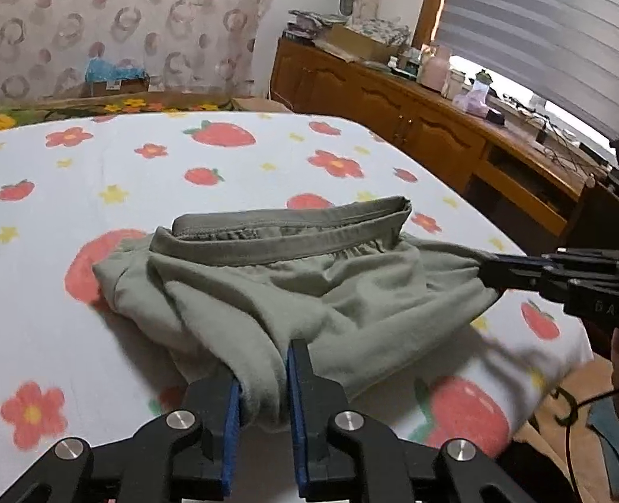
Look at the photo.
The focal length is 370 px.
Checking the surface at (222, 92) against the surface at (180, 282), the one with less depth is the surface at (180, 282).
The estimated distance from the surface at (257, 146) to the surface at (222, 92) is 1.90 m.
The additional distance from the camera to the surface at (240, 74), beyond the surface at (26, 96), is 0.66 m.
